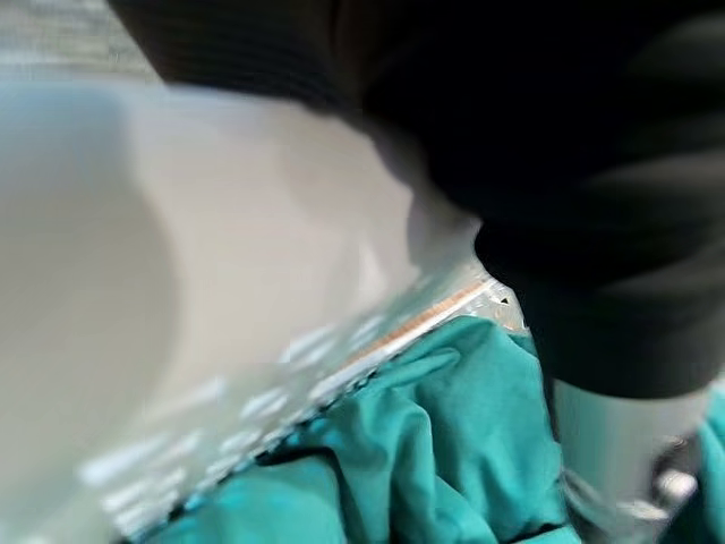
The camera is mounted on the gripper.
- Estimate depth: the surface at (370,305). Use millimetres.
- About 71 mm.
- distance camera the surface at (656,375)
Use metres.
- About 0.060 m from the camera.
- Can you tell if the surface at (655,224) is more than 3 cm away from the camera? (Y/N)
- Y
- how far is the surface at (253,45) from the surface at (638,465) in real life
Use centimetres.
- Somewhere around 11.3 cm.
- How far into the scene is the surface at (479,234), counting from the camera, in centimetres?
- The camera is 6.8 cm from the surface at (479,234).
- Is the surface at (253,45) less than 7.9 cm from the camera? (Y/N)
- Y
